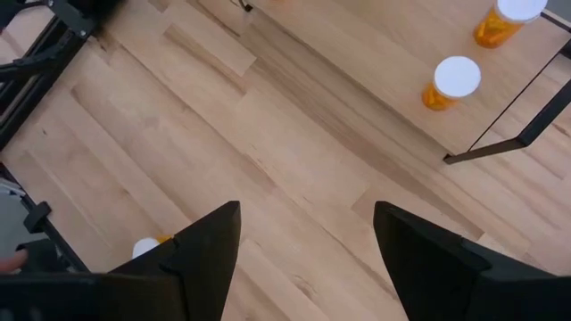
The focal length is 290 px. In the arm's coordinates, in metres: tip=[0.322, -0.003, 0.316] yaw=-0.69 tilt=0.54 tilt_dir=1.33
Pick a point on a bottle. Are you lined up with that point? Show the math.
Bottle: pixel (512, 13)
Spot straight below the gripper: (347, 202)
Offset right in the picture ≈ 0.179 m
Offset up in the picture ≈ 0.197 m
Picture right, in the arm's axes = (cos(yaw), sin(yaw)) = (cos(-0.69), sin(-0.69)) = (0.771, -0.637)
Picture up, in the arm's axes = (-sin(yaw), cos(yaw)) = (0.637, 0.771)
Move = offset right × picture right + offset up × picture up = 0.179 × (0.771, -0.637) + 0.197 × (0.637, 0.771) = (0.263, 0.038) m
Target = tip + move = (0.322, -0.003) + (0.263, 0.038) = (0.585, 0.035) m
Distance to move = √(0.263² + 0.038²) = 0.266 m
Lined up (within 0.02 m)? 0.266 ≥ 0.02, so no
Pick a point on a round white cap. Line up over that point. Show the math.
Round white cap: pixel (457, 74)
Spot straight below the gripper: (347, 202)
Offset right in the picture ≈ 0.122 m
Offset up in the picture ≈ 0.135 m
Picture right, in the arm's axes = (cos(yaw), sin(yaw)) = (cos(-0.69), sin(-0.69)) = (0.771, -0.637)
Picture up, in the arm's axes = (-sin(yaw), cos(yaw)) = (0.637, 0.771)
Move = offset right × picture right + offset up × picture up = 0.122 × (0.771, -0.637) + 0.135 × (0.637, 0.771) = (0.180, 0.026) m
Target = tip + move = (0.322, -0.003) + (0.180, 0.026) = (0.502, 0.023) m
Distance to move = √(0.180² + 0.026²) = 0.182 m
Lined up already (within 0.02 m)? 0.182 ≥ 0.02, so no
